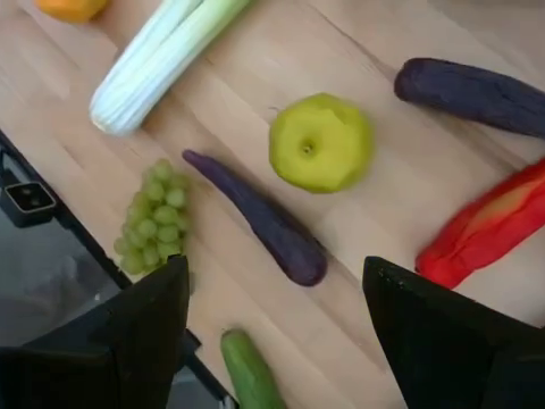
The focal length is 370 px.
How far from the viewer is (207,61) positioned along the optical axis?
1.095ft

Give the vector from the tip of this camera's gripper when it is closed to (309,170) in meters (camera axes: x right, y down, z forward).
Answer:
(0.022, -0.042, 0.144)

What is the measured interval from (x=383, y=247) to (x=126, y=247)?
9.18 inches

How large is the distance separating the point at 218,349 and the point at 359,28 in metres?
0.328

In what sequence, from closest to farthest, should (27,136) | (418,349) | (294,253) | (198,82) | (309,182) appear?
(418,349) < (309,182) < (294,253) < (198,82) < (27,136)

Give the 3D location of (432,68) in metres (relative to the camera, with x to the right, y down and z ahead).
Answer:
(0.103, -0.088, 0.246)

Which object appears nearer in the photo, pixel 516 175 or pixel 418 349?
pixel 418 349

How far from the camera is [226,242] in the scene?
0.359 meters

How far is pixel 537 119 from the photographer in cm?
23.2

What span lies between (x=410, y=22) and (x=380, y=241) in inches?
6.52

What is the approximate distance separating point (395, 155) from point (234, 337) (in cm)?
22.1

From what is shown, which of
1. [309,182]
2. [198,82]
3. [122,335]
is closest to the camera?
[122,335]

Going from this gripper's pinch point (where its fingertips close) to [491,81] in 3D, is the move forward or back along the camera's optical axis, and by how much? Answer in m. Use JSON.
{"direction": "forward", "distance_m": 0.126}

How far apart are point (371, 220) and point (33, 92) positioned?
41.4cm

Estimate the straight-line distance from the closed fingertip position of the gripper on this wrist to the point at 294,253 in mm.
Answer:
185

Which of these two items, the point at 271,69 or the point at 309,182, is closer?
the point at 309,182

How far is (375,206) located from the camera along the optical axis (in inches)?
11.93

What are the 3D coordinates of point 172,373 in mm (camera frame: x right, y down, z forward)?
(-24, 41, 86)

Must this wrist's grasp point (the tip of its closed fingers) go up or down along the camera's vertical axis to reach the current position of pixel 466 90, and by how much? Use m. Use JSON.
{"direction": "up", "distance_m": 0.091}

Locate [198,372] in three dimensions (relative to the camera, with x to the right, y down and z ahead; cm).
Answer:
(-8.3, 18.6, 40.1)

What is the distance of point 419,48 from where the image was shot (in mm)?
273

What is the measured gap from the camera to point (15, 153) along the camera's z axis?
451 millimetres

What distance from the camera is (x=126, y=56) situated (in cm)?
32.5

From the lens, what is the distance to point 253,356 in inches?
13.96

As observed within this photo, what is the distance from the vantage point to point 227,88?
331 millimetres

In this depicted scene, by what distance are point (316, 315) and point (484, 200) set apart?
166mm

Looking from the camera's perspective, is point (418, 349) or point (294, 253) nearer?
point (418, 349)
